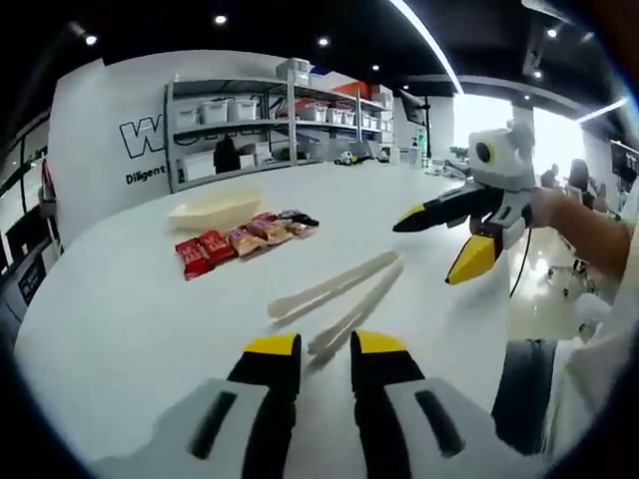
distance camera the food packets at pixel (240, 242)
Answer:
The depth is 0.25m.
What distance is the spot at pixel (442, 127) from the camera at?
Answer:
I'd say 4.24m.
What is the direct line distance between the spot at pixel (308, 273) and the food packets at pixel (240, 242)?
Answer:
That's roughly 0.10m.
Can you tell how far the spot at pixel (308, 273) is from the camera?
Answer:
Estimated at 0.21m.
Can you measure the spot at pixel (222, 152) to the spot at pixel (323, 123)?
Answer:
My estimate is 1.71m.
